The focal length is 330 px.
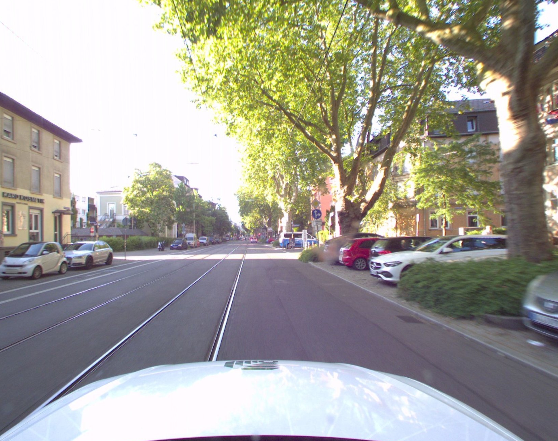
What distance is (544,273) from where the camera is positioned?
5284 mm

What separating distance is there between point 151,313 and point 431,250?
26.4 ft

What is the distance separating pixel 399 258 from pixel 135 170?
49.3 m

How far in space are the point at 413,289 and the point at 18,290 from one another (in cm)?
1216

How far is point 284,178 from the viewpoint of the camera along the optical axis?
43179 mm

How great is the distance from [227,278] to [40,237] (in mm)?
18363

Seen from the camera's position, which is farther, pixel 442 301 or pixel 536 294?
pixel 442 301

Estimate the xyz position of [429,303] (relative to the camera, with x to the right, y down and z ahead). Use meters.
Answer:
(3.10, 1.73, 7.21)

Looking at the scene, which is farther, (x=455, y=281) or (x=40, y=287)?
(x=40, y=287)

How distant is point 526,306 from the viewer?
4.91m

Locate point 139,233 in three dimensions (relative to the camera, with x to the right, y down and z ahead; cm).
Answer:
(-2059, 182, 4624)

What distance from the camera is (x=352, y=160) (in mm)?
20907

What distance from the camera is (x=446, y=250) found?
9.91 m

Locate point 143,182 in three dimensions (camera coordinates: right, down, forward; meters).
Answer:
(-21.31, -5.79, 49.64)

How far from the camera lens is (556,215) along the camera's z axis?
20.3 m

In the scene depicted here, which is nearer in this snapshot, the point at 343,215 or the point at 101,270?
the point at 101,270

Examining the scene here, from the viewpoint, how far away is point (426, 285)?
7.62 metres

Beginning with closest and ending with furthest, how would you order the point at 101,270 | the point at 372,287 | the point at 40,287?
1. the point at 372,287
2. the point at 40,287
3. the point at 101,270

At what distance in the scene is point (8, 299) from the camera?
850cm

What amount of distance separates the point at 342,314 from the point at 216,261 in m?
15.4

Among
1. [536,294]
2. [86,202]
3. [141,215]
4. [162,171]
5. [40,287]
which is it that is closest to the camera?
[536,294]

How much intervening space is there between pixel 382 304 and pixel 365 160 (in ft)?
58.1

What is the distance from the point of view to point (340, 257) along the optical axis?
15320mm
